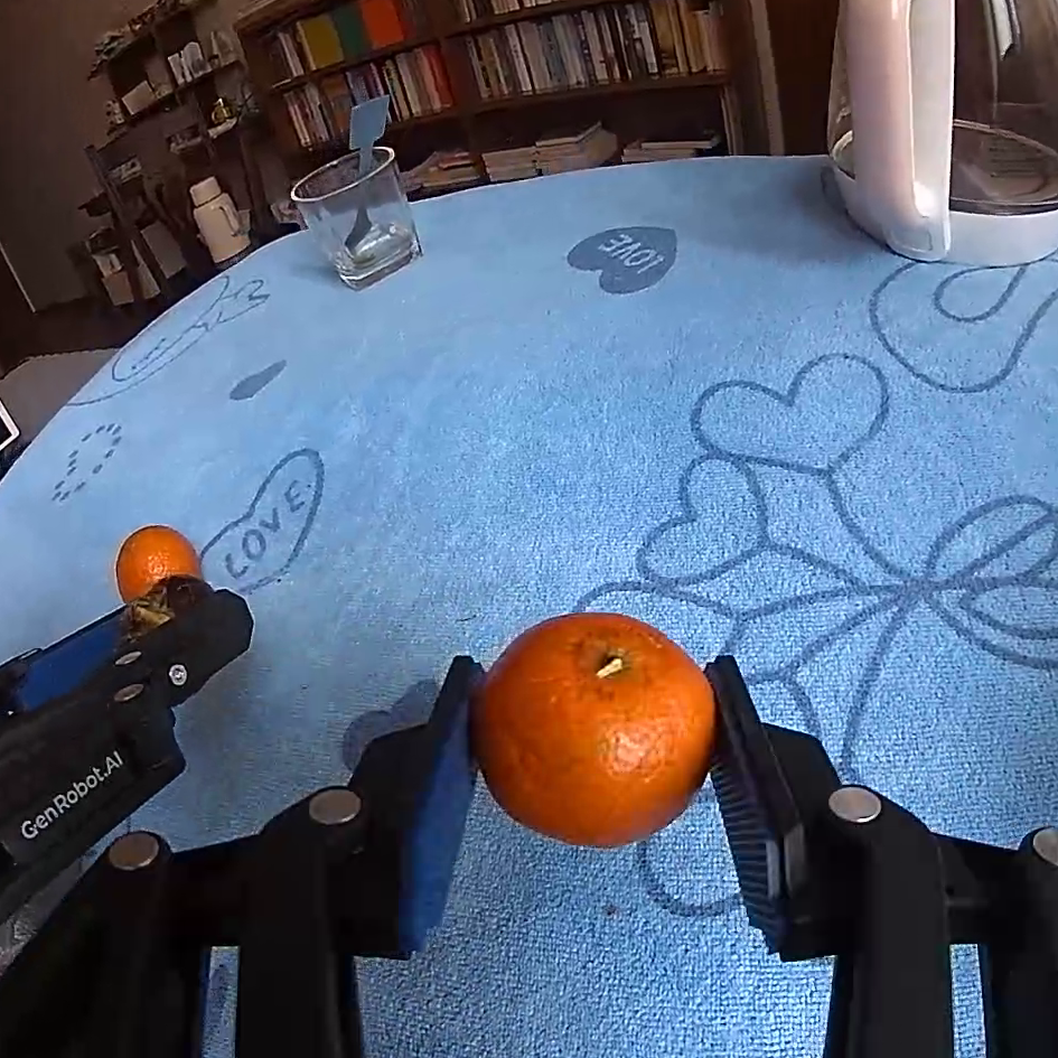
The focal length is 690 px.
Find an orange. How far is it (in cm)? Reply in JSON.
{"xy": [592, 718], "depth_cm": 9.3}
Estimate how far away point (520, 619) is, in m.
0.211
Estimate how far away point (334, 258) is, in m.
0.420
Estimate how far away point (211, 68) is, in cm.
203.1
